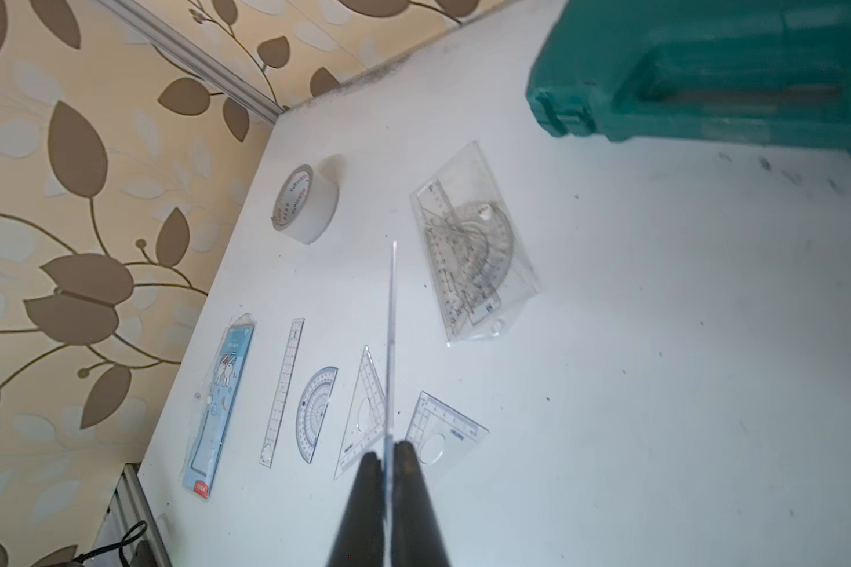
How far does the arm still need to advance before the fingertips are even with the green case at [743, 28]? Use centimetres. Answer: 15.8 centimetres
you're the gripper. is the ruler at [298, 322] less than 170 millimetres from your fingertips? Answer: no
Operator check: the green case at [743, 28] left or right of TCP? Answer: right
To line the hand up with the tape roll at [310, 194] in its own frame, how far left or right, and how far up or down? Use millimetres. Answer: 95 millimetres left, 78 millimetres down
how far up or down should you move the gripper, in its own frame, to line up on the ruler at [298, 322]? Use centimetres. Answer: 20.7 centimetres down
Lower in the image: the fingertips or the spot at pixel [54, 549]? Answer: the spot at pixel [54, 549]
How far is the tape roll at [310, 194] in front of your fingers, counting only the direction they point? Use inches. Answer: 16.7 inches
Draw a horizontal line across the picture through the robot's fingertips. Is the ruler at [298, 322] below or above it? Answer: above
